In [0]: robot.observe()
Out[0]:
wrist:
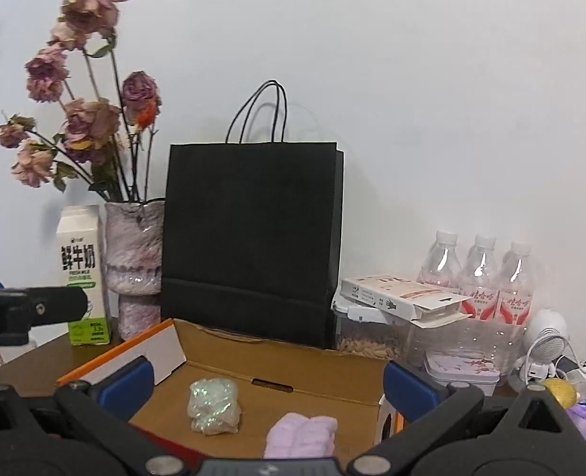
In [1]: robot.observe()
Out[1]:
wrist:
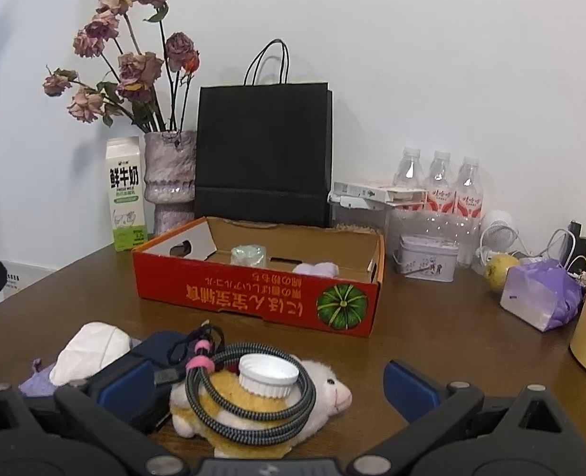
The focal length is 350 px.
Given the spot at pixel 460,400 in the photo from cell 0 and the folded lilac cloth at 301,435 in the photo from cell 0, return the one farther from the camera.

the folded lilac cloth at 301,435 in the photo from cell 0

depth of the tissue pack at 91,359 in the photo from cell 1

11.5 inches

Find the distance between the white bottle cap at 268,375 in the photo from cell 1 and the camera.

8.6 inches

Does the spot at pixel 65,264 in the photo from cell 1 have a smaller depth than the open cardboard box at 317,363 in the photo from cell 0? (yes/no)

no

